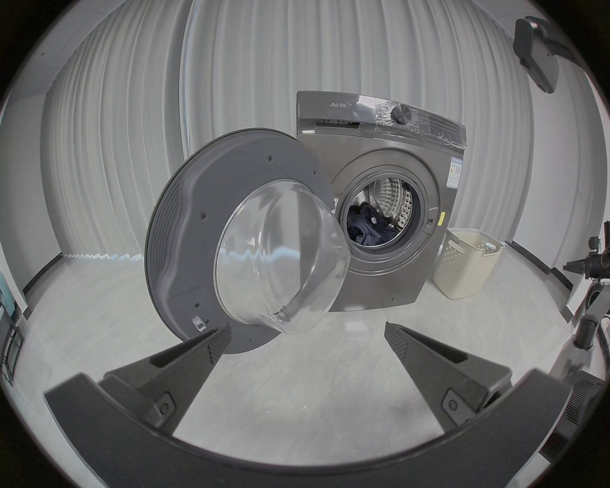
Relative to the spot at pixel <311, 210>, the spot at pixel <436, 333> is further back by 27 cm.
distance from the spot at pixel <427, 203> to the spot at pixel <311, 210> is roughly 47 cm
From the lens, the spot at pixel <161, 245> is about 15 cm away.
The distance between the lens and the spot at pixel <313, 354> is 56 cm.
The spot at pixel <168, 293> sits 16 cm from the camera.
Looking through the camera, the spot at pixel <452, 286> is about 71 cm away.
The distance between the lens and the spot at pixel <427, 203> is 49 cm.
